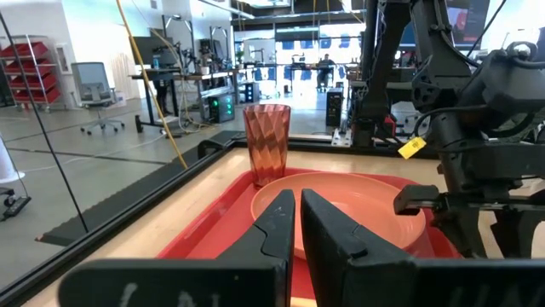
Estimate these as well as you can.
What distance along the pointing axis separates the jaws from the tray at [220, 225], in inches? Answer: 10.5
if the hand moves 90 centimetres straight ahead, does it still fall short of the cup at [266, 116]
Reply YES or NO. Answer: NO
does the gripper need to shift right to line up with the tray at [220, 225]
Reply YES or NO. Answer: NO
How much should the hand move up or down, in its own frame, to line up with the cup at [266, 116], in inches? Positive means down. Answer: 1.7
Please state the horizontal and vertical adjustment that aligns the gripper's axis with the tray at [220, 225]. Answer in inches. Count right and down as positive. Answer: -3.8, 7.5
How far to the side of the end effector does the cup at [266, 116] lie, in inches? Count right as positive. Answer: -1.1
